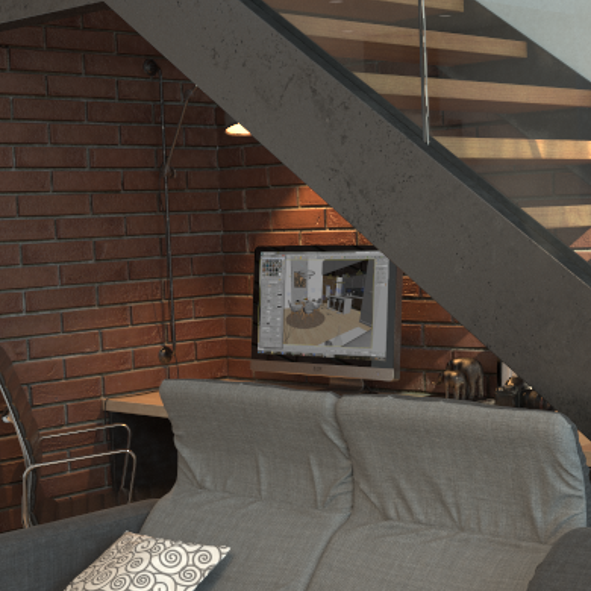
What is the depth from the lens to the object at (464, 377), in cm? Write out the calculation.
Edges: (429, 389), (489, 389)
Actual size parallel to the image plane ≈ 19.9 cm
Apparent size = 489 - 429 = 60 px
Focal length ≈ 1340 px
Depth = focal length · actual size / apparent size = 1340 · 19.9 / 60 = 444.4 cm
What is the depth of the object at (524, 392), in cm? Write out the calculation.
Edges: (495, 402), (554, 408)
Actual size parallel to the image plane ≈ 18.3 cm
Apparent size = √((554 - 495)² + (408 - 402)²) = 59 px
Depth = focal length · actual size / apparent size = 1340 · 18.3 / 59 = 415.6 cm
